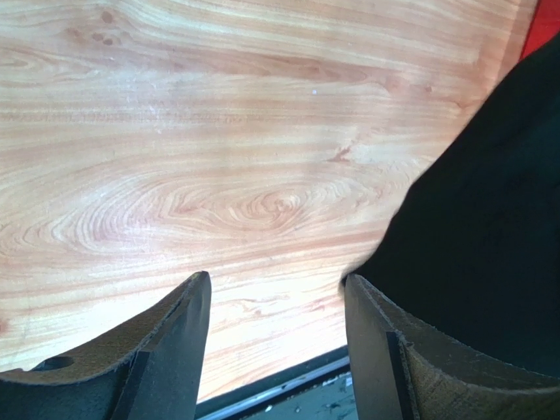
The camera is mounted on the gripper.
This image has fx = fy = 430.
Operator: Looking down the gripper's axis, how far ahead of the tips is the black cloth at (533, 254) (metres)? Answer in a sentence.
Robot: Along the tool axis, the black cloth at (533, 254) sits beyond the tool tip by 0.048 metres.
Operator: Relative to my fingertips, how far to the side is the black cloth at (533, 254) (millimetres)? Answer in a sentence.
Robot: To line the gripper up with the black cloth at (533, 254), it needs to move 130 millimetres to the right.
